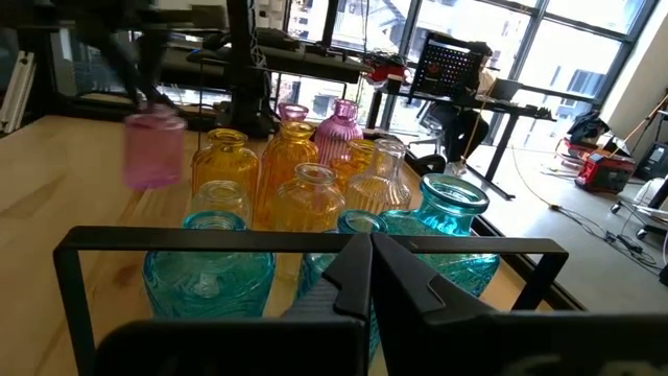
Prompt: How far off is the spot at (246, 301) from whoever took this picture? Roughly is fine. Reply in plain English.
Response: The range from the camera to the spot at (246, 301) is 19 centimetres.

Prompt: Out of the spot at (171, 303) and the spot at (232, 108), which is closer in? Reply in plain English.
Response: Of the spot at (171, 303) and the spot at (232, 108), nearest the camera position is the spot at (171, 303).

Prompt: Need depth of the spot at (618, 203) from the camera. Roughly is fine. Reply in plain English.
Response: From where the picture was taken, the spot at (618, 203) is about 343 centimetres away.

